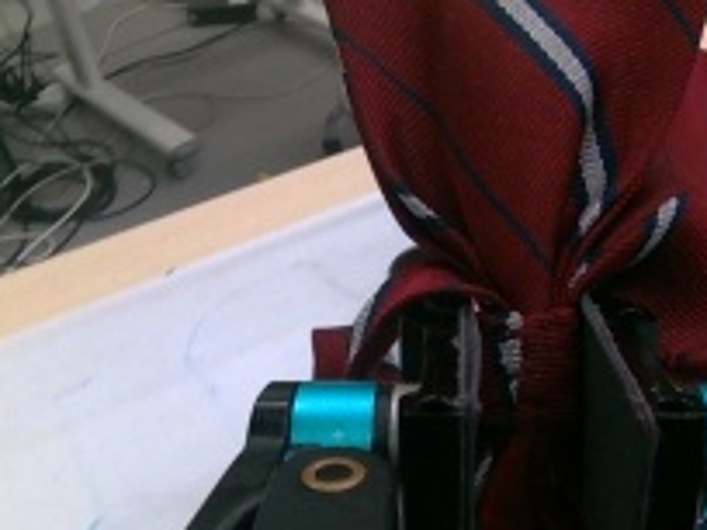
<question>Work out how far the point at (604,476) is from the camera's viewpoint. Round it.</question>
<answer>0.08 metres.</answer>
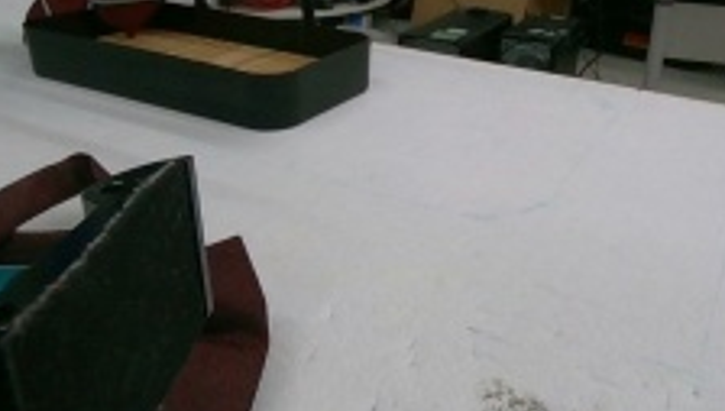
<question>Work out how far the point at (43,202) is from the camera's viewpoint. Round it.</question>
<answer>0.26 metres.</answer>
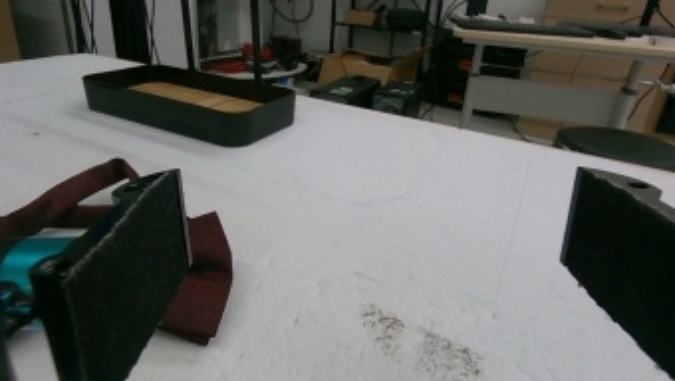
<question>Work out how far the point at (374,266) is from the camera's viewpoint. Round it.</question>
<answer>0.22 metres.</answer>
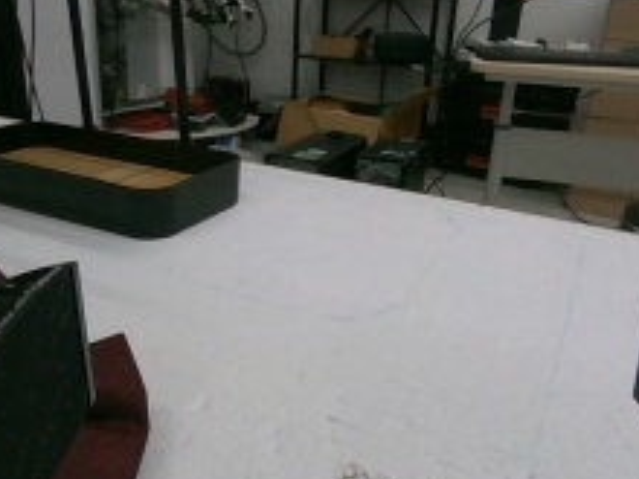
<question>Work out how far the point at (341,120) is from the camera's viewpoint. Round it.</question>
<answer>2.65 metres.</answer>
